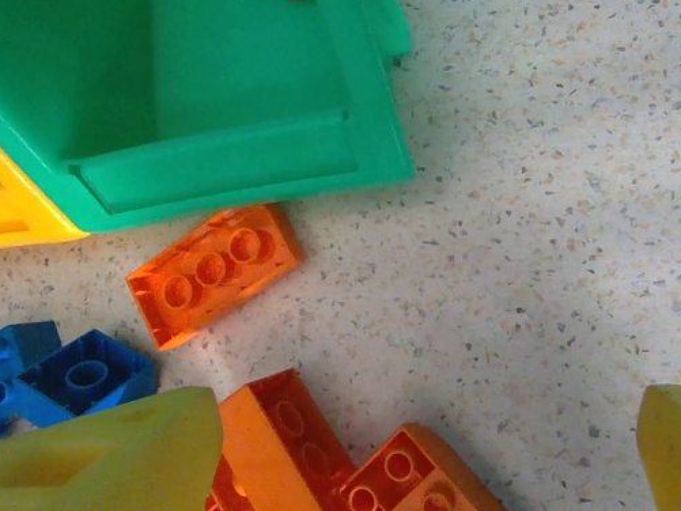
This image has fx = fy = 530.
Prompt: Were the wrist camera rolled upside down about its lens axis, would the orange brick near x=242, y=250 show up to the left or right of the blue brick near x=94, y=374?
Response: Left

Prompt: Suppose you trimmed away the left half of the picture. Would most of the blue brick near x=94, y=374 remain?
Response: No

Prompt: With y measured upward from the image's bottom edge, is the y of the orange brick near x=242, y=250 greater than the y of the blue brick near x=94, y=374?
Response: Yes

